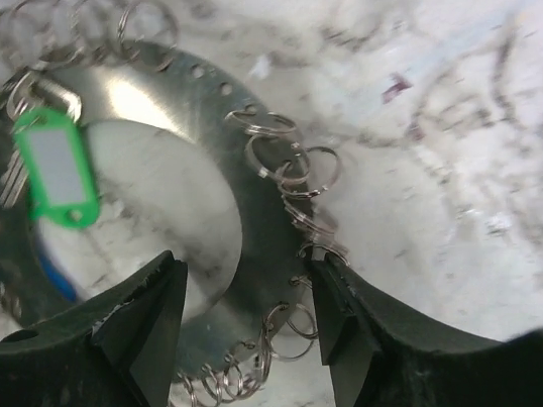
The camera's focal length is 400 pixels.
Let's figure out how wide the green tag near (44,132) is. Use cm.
2.3 cm
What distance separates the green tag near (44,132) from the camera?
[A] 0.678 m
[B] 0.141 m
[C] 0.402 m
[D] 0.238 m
B
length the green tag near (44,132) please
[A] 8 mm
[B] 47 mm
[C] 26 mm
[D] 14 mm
B
